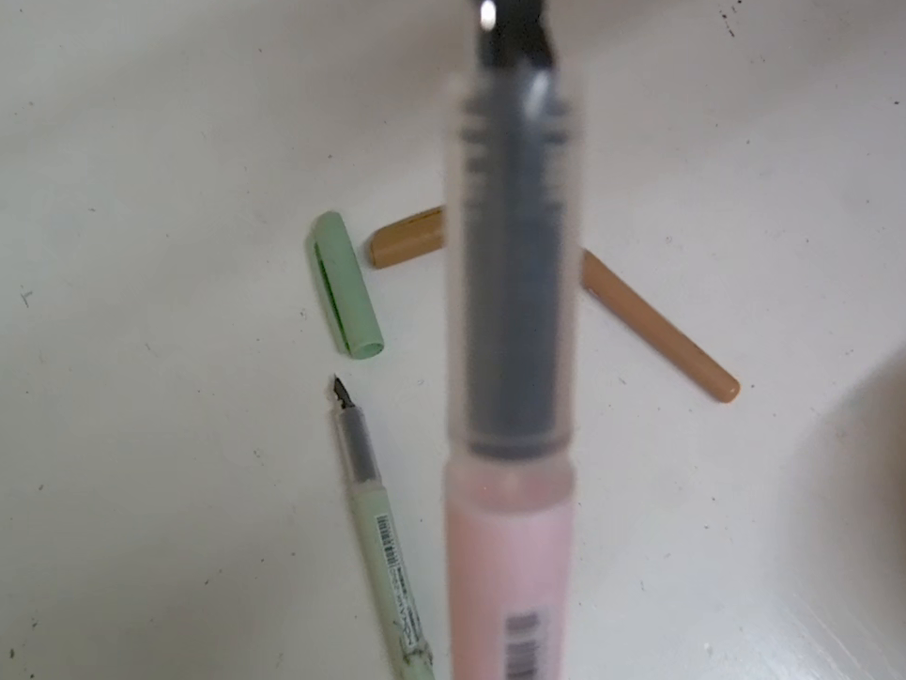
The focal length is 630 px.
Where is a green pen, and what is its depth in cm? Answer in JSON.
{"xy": [387, 545], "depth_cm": 22.4}
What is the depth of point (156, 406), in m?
0.238
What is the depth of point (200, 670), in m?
0.212
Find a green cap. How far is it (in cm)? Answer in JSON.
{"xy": [345, 285], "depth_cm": 24.8}
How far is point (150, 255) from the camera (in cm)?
25.6
